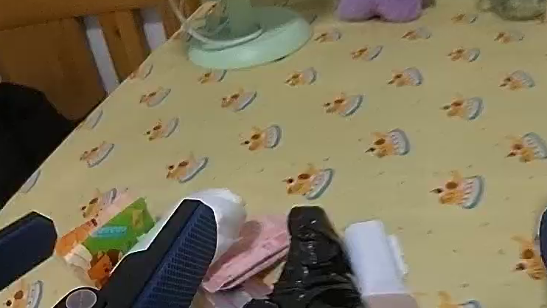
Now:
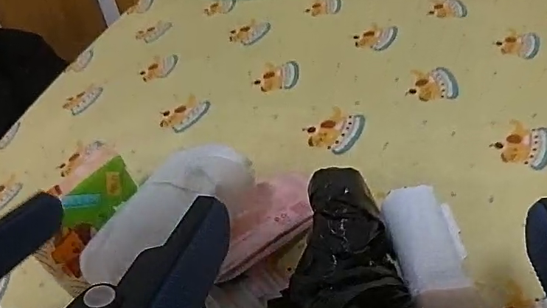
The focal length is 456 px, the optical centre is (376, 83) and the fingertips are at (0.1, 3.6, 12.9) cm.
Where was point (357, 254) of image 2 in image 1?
[322, 266]
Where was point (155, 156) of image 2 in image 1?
[164, 201]
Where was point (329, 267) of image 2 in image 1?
[301, 275]
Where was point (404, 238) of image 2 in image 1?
[358, 258]
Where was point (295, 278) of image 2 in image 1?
[276, 286]
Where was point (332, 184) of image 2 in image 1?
[304, 216]
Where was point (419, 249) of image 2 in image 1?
[369, 266]
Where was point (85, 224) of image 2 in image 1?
[115, 249]
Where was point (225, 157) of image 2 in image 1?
[224, 198]
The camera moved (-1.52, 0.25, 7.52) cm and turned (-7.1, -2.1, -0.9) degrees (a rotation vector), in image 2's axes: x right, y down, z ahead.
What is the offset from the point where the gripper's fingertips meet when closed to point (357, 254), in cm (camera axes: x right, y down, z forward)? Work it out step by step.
In image 1: (322, 266)
Lens distortion: too large to triangulate
Estimated depth ≈ 17.2 cm
Right of the camera ≈ -0.8 cm
Down from the camera ≈ 6.8 cm
Offset = (right, down, depth) - fingertips = (-0.8, 6.8, 17.2) - (0.1, 3.6, 12.9) = (-0.9, 3.2, 4.3) cm
Would the fingertips close on that exact spot? no
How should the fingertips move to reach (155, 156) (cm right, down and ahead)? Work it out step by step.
In image 1: (164, 201)
Lens distortion: too large to triangulate
Estimated depth ≈ 27.7 cm
Right of the camera ≈ -14.8 cm
Down from the camera ≈ 4.8 cm
Offset = (right, down, depth) - fingertips = (-14.8, 4.8, 27.7) - (0.1, 3.6, 12.9) = (-14.9, 1.2, 14.8) cm
Would the fingertips close on that exact spot? no
